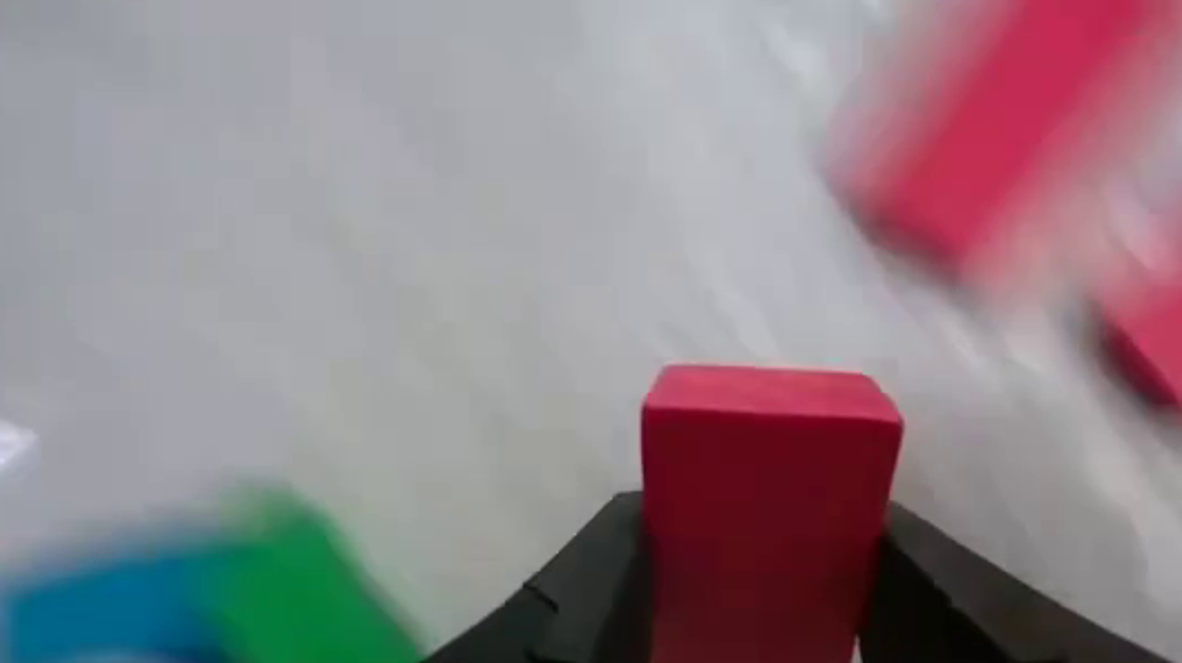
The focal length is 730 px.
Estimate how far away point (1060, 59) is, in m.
0.124
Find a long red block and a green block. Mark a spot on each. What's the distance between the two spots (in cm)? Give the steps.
Long red block: pixel (769, 443), depth ~ 8.6 cm
Green block: pixel (304, 621), depth ~ 17.1 cm
Offset across the image ~ 11.1 cm
Depth offset = 17.1 - 8.6 = 8.5 cm
Distance = sqrt(offset across the image**2 + depth offset**2) = sqrt(11.1**2 + 8.5**2) = 14.0 cm
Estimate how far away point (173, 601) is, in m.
0.185
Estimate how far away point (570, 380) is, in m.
0.156
